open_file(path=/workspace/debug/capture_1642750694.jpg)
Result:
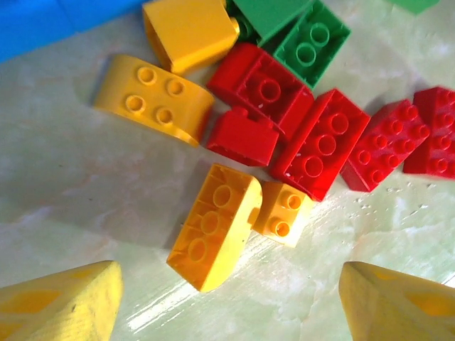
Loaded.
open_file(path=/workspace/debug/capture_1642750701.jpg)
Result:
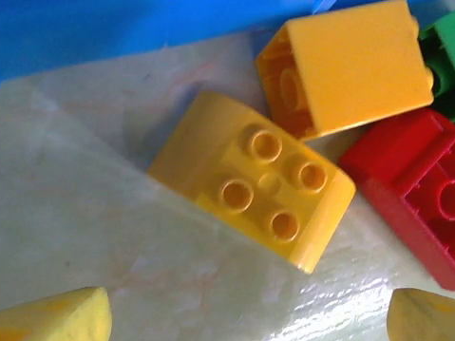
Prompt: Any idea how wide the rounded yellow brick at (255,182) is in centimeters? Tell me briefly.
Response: Around 3.1cm across.

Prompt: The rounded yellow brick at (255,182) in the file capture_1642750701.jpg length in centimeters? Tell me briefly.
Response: around 6.0cm

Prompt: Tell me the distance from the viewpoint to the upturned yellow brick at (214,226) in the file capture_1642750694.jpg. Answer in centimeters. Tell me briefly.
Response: Roughly 15.0cm from the viewpoint.

